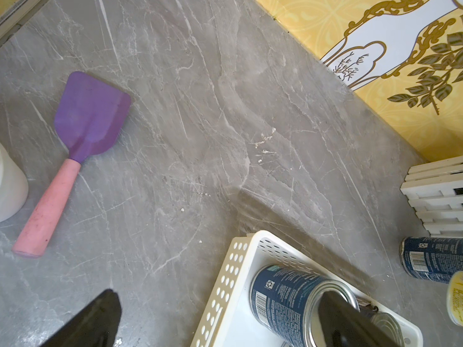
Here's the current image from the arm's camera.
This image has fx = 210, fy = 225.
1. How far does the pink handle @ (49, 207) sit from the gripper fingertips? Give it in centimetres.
Distance from the claw tips to the pink handle @ (49, 207) is estimated at 21.7 centimeters.
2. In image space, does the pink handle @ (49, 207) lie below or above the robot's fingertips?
The pink handle @ (49, 207) appears above the robot's fingertips in the camera image.
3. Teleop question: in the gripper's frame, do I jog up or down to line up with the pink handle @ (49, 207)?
For pointing at the pink handle @ (49, 207), the required vertical shift in the gripper's own frame is down.
